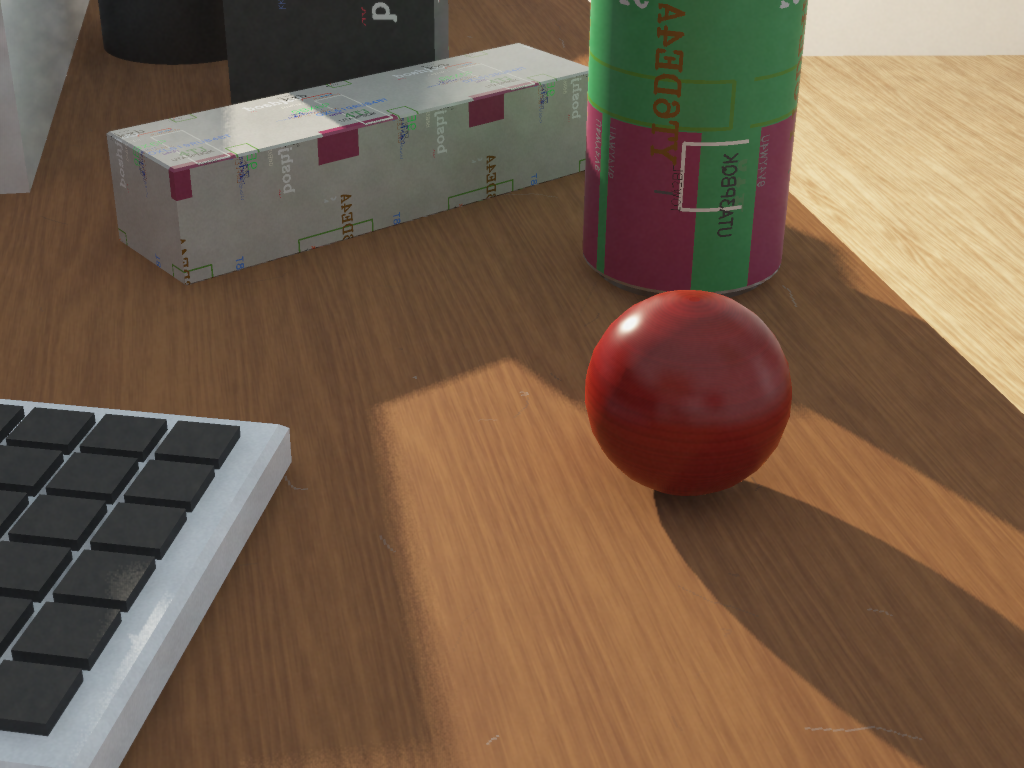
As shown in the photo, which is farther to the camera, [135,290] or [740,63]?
[135,290]

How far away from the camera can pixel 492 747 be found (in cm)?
29.5

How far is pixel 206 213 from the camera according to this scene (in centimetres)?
47.8

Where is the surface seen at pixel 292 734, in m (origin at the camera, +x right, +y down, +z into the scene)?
(-0.044, 0.070, 0.297)

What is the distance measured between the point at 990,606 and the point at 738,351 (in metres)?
0.08

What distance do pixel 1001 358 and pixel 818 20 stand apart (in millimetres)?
1579

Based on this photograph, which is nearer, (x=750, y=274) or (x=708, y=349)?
(x=708, y=349)

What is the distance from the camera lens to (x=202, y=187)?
473 millimetres

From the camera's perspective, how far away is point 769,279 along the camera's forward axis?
49.2 centimetres

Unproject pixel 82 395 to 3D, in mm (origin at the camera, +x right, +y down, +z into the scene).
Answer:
(-120, 3, 419)

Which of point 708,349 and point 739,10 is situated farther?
point 739,10

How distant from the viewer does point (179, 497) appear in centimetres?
34.2

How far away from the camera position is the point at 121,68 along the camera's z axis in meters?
0.69

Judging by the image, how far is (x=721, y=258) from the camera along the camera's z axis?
466 mm

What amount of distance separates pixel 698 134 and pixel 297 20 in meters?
0.19

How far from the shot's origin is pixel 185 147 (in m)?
0.48

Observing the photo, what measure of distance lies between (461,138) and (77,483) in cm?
23.2

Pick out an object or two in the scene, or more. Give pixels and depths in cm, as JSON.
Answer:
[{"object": "ball", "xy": [688, 392], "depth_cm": 34.5}]
